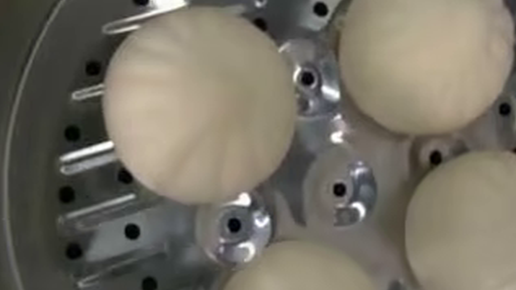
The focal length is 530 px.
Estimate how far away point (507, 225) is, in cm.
21.2
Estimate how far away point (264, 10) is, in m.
0.236
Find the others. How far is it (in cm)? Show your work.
Position in the image: (199, 101)
Opposite edges: (163, 15), (235, 195)
Apparent span = sqrt((235 - 163)^2 + (195 - 15)^2) = 194 px
Physical span: about 6.9 cm
Depth = focal length * physical span / apparent span = 530 * 6.9 / 194 = 18.9 cm
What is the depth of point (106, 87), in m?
0.190
